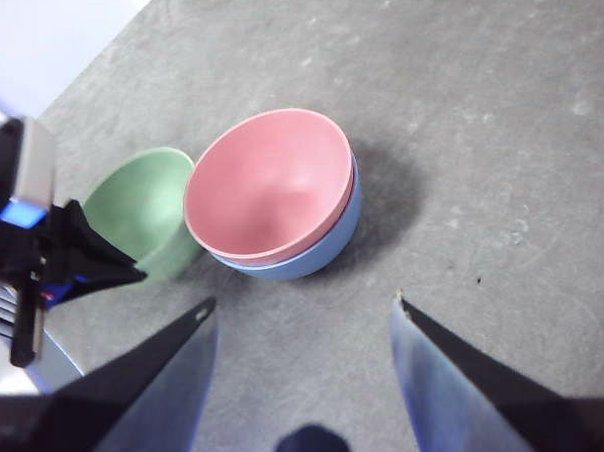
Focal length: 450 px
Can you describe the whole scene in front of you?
A pink bowl is nested inside a blue one on a grey surface, with a green bowl tilted beside them. A black and white mechanical device with blue parts reaches in from the left. The fingers of your own gripper are visible along the bottom edge.
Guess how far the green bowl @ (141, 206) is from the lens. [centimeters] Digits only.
49.5
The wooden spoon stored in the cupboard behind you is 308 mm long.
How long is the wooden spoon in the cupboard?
308 mm
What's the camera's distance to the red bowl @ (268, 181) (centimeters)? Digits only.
45.2
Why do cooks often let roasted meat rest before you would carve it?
So it keeps its juices
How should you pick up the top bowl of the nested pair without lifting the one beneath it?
Grip only the top bowl's rim
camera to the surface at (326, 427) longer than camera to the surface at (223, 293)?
No.
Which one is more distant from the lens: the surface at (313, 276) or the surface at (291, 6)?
surface at (291, 6)
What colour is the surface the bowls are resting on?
Grey
